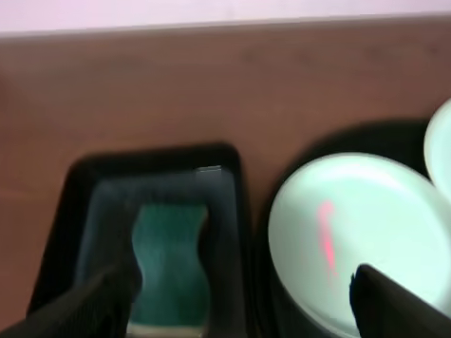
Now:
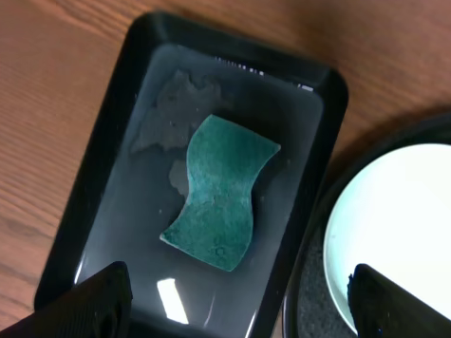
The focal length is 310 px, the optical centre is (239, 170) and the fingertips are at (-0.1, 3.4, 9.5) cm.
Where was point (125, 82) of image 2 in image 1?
[71, 214]
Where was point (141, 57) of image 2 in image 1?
[83, 195]
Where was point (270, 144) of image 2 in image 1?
[197, 209]
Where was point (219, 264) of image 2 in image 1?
[189, 323]
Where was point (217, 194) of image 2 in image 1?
[165, 264]
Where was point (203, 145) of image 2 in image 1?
[143, 230]
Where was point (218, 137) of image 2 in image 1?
[153, 219]
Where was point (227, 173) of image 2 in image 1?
[168, 243]
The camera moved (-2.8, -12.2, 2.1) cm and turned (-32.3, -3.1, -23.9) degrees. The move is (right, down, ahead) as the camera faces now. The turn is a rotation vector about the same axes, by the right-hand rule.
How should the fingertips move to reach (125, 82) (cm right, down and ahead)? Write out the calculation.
Match in image 1: (71, 214)
Lens distortion: small
With the camera's turn undone = (71, 214) rotated by (32.3, 3.1, 23.9) degrees = (104, -45)
Disparity in y = -45 - 82 = -127 px
Pixels from centre = -45 - 170 = -215 px
Depth = (focal length * move down - pixels from centre * move ahead) / disparity = (310 * (-12.2) - (-215) * 2.1) / (-127) = (-3782 - (-451.5)) / (-127) = -3330.5 / (-127) = 26.2 cm
Right of the camera ≈ -9.7 cm
Down from the camera ≈ -7.6 cm
From the fingertips = (right, down, depth) - fingertips = (-9.7, -7.6, 26.2) - (-0.1, 3.4, 9.5) = (-9.6, -11.0, 16.7) cm
Between the fingers? no
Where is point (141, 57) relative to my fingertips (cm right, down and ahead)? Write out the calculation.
Match in image 1: (83, 195)
Lens distortion: small
With the camera's turn undone = (83, 195) rotated by (32.3, 3.1, 23.9) degrees = (120, -64)
Disparity in y = -64 - 57 = -121 px
Pixels from centre = -64 - 170 = -234 px
Depth = (focal length * move down - pixels from centre * move ahead) / disparity = (310 * (-12.2) - (-234) * 2.1) / (-121) = (-3782 - (-491.4)) / (-121) = -3290.6 / (-121) = 27.2 cm
Right of the camera = (x - centre x) * depth / focal length = (141 - 239) * 27.2 / 310 = -8.6 cm
Down from the camera = (y - centre y) * depth / focal length = (57 - 170) * 27.2 / 310 = -9.9 cm
From the fingertips = (right, down, depth) - fingertips = (-8.6, -9.9, 27.2) - (-0.1, 3.4, 9.5) = (-8.5, -13.3, 17.7) cm
Between the fingers? no
